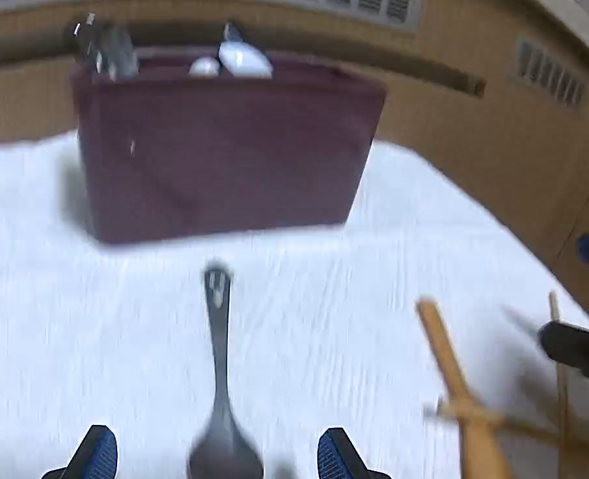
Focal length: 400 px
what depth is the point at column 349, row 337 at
19.6cm or so.
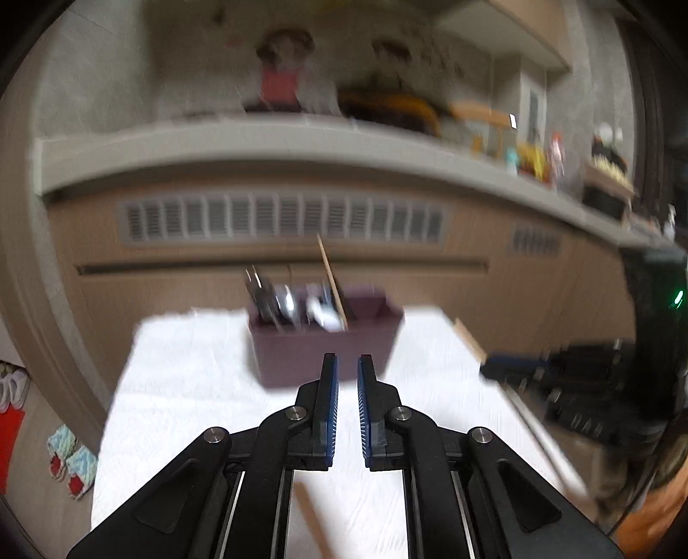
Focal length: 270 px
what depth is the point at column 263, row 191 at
35.5cm or so.
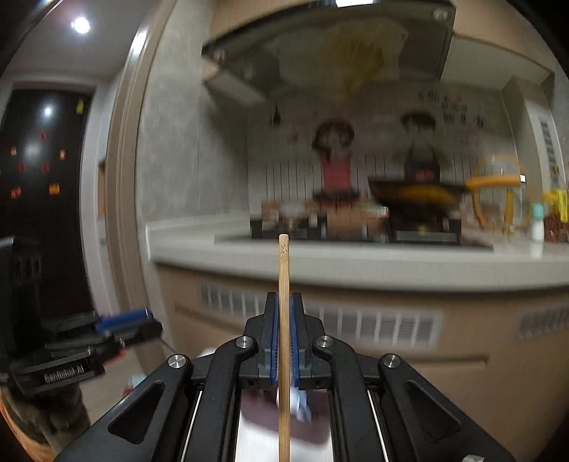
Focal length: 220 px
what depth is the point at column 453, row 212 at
45.7cm or so.
